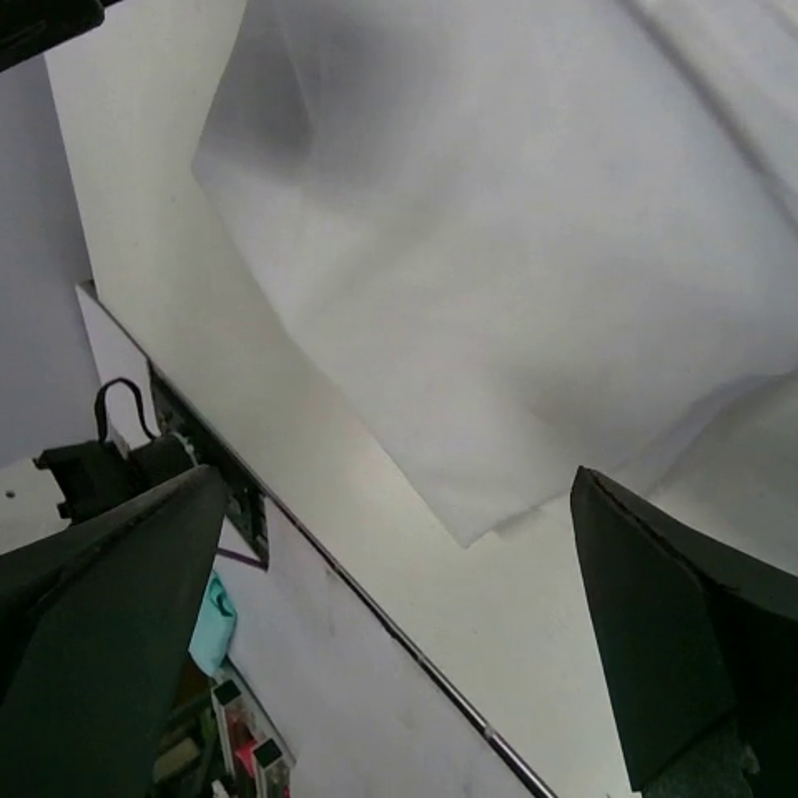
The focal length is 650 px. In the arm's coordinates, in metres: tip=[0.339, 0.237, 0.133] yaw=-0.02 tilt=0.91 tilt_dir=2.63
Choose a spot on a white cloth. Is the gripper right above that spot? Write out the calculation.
White cloth: pixel (536, 250)
Spot straight below the gripper: (672, 346)
Offset right in the image ≈ -0.060 m
Offset up in the image ≈ 0.020 m
Image right, in the arm's axes = (cos(yaw), sin(yaw)) = (cos(-0.02), sin(-0.02)) = (1.000, -0.020)
Image up, in the arm's axes = (-sin(yaw), cos(yaw)) = (0.020, 1.000)
Move = offset right * image right + offset up * image up = -0.060 * (1.000, -0.020) + 0.020 * (0.020, 1.000) = (-0.060, 0.021) m
New position = tip + move = (0.339, 0.237) + (-0.060, 0.021) = (0.279, 0.258) m
Length of the move = sqrt((-0.060)^2 + 0.021^2) = 0.064 m
Lined up (within 0.02 m)? 0.064 >= 0.02, so no
